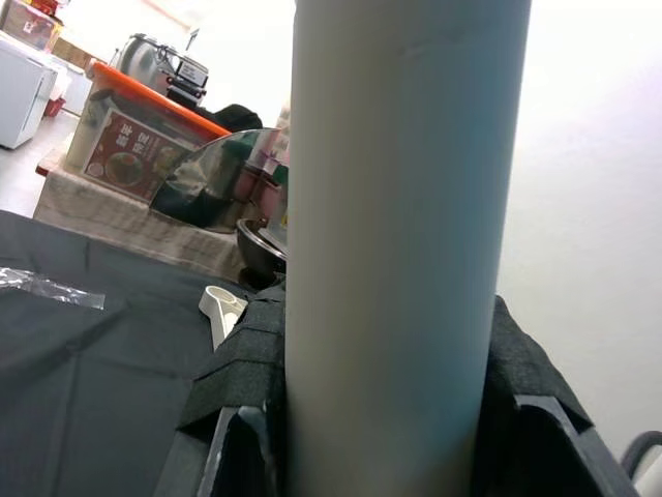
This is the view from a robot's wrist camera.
Between the spot at (202,114) and the spot at (314,472), the lens is nearest to the spot at (314,472).
As for the spot at (122,414) and the spot at (494,420), the farther away is the spot at (122,414).
The leg located at (399,238) appears at a camera distance of 0.06 m.
As the crow flies, the spot at (314,472) to the leg located at (399,238) is 0.04 m.
